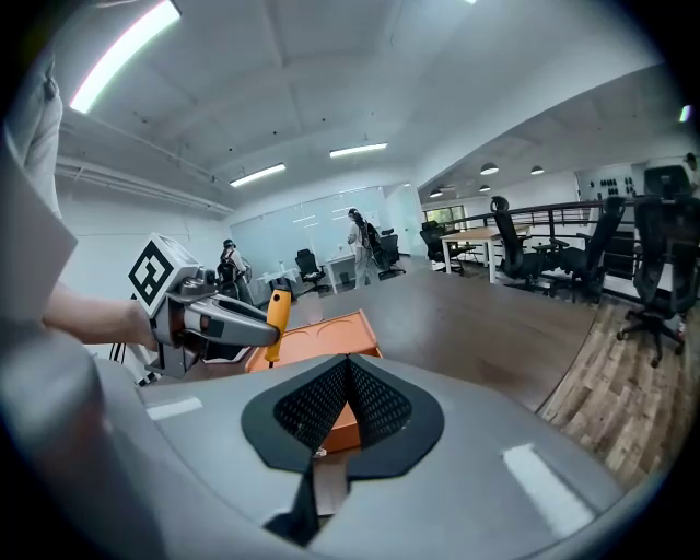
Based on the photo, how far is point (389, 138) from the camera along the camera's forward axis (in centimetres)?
352.3

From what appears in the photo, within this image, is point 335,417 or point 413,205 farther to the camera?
point 413,205

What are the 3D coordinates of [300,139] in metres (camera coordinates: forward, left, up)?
(3.040, 1.161, 3.052)

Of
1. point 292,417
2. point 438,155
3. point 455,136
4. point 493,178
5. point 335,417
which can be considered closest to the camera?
point 292,417

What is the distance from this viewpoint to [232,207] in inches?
148.32

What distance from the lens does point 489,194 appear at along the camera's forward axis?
391.8 centimetres

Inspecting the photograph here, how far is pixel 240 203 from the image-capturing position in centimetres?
378.0

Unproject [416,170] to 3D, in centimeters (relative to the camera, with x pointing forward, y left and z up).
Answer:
(389.5, -175.8, 283.5)

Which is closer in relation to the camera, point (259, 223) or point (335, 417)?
point (335, 417)

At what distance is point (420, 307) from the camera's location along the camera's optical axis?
0.484m

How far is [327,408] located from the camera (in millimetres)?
82

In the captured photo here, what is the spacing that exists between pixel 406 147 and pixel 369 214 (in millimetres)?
2227

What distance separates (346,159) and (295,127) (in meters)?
1.546

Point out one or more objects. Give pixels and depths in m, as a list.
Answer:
- screwdriver [278, 312]: 0.186 m
- container [328, 328]: 0.361 m

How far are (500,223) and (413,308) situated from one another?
5.350 feet

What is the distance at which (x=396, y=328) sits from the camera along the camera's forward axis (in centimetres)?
41.1

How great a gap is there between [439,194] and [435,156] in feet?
6.139

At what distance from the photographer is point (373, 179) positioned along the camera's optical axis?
13.134 feet
